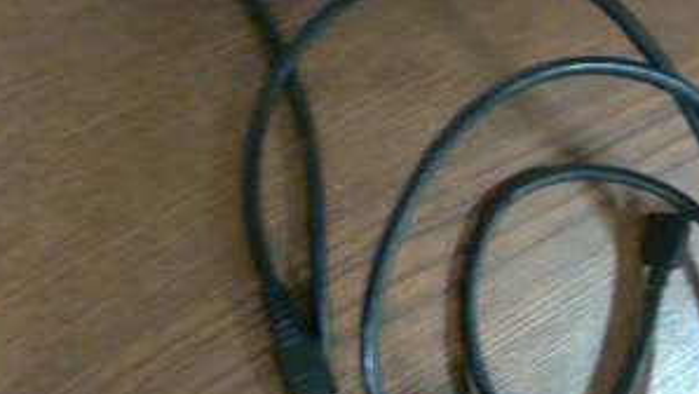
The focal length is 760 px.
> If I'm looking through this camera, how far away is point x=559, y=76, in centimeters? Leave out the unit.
28
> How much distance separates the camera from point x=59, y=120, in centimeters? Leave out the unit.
24
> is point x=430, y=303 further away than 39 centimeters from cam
no
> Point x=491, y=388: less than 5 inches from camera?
no
